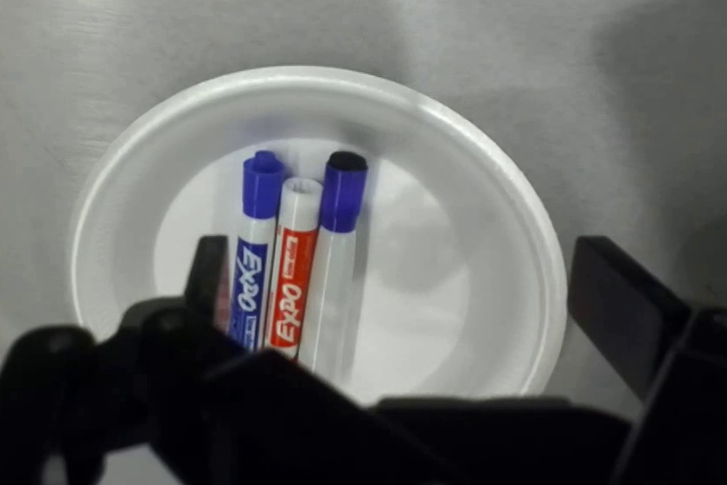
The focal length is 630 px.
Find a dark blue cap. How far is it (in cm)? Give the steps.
Pixel: (346, 166)
Edge pixels: (336, 232), (349, 151)
Apparent size = √((349 - 336)² + (232 - 151)²) = 82 px
Actual size ≈ 3.6 cm
Distance = focal length × actual size / apparent size = 630 × 3.6 / 82 = 27.7 cm
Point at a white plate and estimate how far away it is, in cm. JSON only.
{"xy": [462, 258], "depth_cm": 28.8}
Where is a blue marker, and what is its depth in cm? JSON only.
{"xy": [265, 172], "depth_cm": 27.2}
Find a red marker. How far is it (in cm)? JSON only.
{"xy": [300, 201], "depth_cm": 27.1}
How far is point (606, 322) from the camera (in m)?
0.142
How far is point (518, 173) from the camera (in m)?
0.246
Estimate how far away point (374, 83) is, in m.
0.242
